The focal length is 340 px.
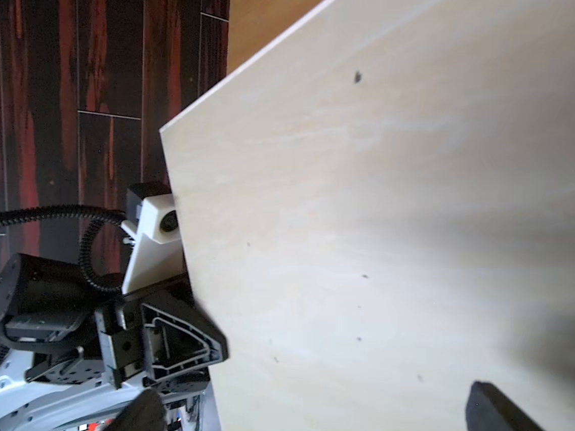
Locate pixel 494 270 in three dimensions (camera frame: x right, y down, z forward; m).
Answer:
(0.064, 0.016, 0.102)

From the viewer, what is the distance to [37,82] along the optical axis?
64.7 cm

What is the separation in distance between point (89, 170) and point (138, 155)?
0.10 meters

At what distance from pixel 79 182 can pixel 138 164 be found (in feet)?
0.38

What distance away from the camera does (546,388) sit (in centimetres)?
9.6

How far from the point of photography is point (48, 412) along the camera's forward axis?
0.39m

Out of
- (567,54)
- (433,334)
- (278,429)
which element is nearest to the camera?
(567,54)

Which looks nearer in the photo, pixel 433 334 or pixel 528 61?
pixel 528 61

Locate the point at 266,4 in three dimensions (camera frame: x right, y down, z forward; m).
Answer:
(-0.029, -0.293, 0.505)

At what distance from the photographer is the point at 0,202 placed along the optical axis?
2.165 feet

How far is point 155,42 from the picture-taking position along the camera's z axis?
0.71 m

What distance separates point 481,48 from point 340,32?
55 millimetres

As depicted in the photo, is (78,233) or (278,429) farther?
(78,233)

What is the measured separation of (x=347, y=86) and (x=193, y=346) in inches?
8.19

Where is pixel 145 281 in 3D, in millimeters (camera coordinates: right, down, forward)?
(-115, 50, 284)

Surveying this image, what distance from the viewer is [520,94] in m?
0.09

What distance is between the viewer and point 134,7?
684 mm

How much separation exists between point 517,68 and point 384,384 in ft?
0.39

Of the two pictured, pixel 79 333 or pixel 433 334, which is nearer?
pixel 433 334

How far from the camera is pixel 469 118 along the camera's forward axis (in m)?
0.10

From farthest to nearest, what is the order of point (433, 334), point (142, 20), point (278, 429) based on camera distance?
point (142, 20)
point (278, 429)
point (433, 334)

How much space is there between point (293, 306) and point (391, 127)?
0.10m

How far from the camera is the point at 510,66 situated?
9.1cm
